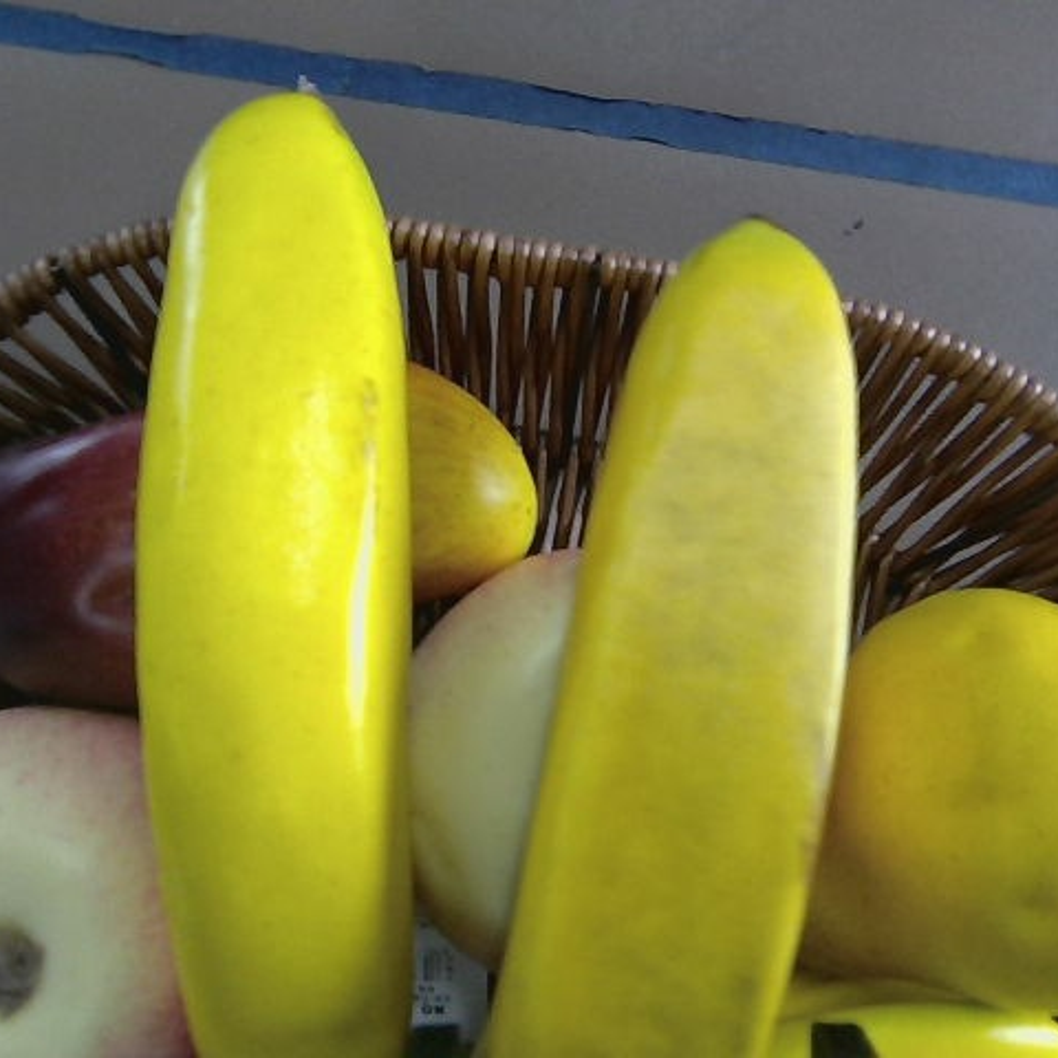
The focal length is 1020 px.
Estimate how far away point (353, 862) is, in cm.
14.3
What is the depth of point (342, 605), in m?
0.15
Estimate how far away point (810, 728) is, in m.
0.12
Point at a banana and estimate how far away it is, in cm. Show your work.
Position in the image: (272, 479)
Edges: (137, 577), (408, 575)
Span in the image = sqrt((408 - 137)**2 + (577 - 575)**2) = 271 px
Real span ~ 3.9 cm
Depth = focal length * real span / span in the image = 1020 * 3.9 / 271 = 14.7 cm
